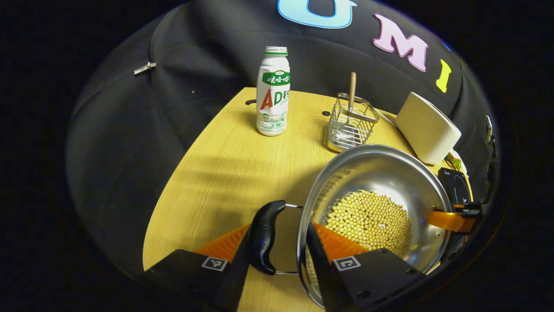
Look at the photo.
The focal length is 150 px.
Find out if the white drink bottle at pixel column 273, row 91 is farther than 10 centimetres from the camera
A. Yes
B. No
A
How far back from the lens is the steel pot at pixel column 376, row 175?
A. 19.6 centimetres
B. 78.9 centimetres
C. 158.0 centimetres
D. 39.4 centimetres
A
Say how far the steel pot at pixel column 376, row 175 is from the white drink bottle at pixel column 273, row 91.
A. 23.3 centimetres
B. 11.9 centimetres
A
Need the farther of point column 329, row 222 and the wooden table at pixel column 227, row 166 from the camera.
A. point column 329, row 222
B. the wooden table at pixel column 227, row 166
B
